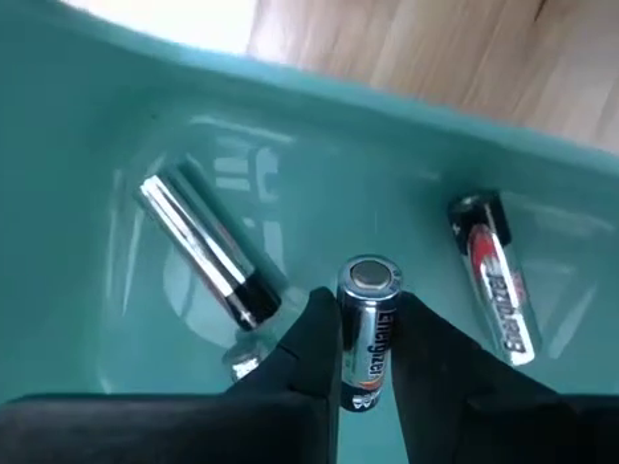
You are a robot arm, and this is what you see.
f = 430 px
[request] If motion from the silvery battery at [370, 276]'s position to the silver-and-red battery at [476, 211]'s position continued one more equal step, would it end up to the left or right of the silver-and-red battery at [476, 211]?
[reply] Right
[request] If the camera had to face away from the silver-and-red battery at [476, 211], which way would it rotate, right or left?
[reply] Left
